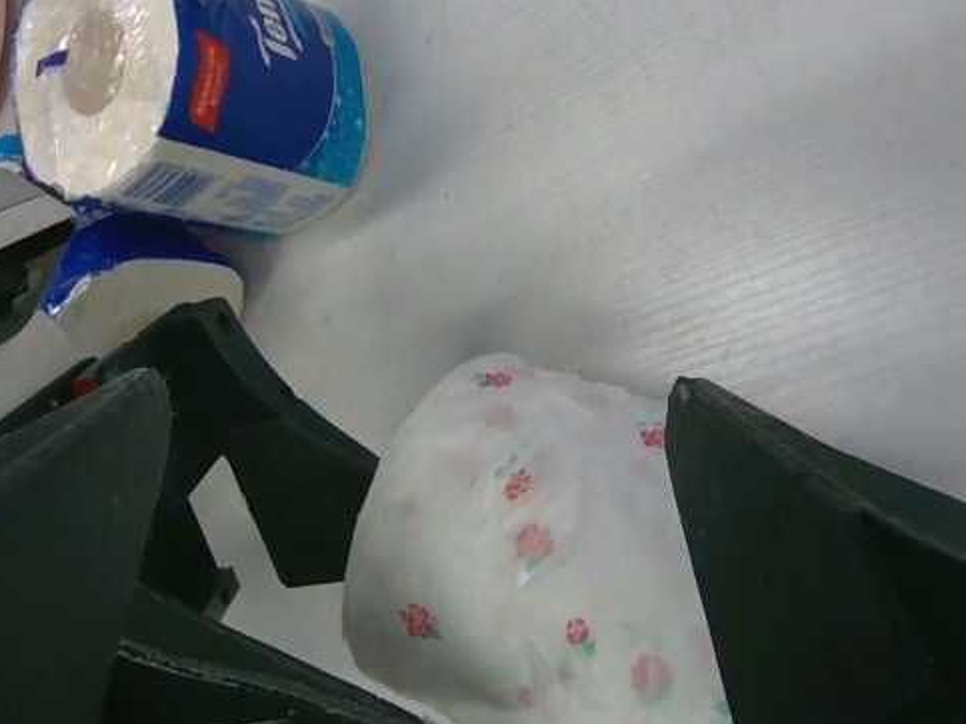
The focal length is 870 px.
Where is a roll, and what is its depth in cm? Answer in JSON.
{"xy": [187, 73], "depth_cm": 29.8}
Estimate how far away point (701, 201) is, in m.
0.30
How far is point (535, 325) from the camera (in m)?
0.34
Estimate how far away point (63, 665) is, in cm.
10.6
